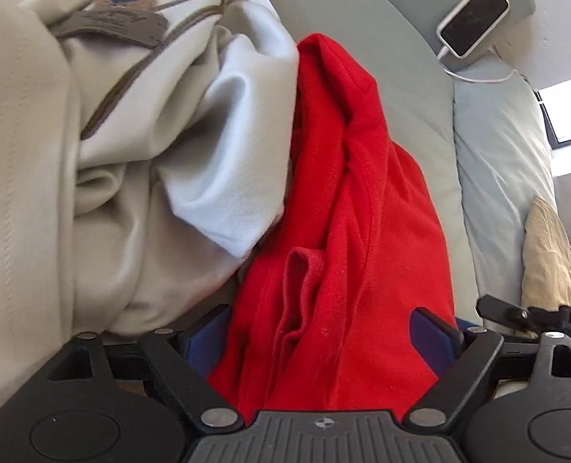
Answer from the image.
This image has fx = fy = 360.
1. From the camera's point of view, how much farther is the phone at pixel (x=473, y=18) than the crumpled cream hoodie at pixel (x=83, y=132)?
381 mm.
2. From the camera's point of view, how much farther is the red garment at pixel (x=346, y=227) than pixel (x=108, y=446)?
105 mm.
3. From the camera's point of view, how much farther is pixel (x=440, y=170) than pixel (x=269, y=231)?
258 mm.
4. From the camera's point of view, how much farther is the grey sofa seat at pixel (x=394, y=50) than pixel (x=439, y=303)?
159 mm.
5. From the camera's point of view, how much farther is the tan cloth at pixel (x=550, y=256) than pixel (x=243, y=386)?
289 mm.
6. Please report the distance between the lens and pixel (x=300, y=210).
152 mm.
